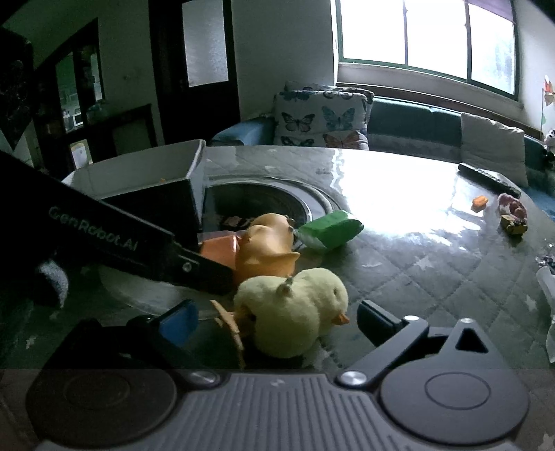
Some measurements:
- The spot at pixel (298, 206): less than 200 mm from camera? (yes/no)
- No
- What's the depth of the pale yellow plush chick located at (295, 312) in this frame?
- 143 mm
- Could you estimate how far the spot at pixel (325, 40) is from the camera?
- 1439 mm
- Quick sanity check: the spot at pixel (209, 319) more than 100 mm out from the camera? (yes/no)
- Yes
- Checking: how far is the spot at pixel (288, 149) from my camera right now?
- 570 mm
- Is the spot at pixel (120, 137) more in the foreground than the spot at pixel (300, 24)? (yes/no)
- No
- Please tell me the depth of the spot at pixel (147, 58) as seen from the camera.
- 1789 mm
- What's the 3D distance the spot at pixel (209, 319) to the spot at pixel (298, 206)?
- 208 mm
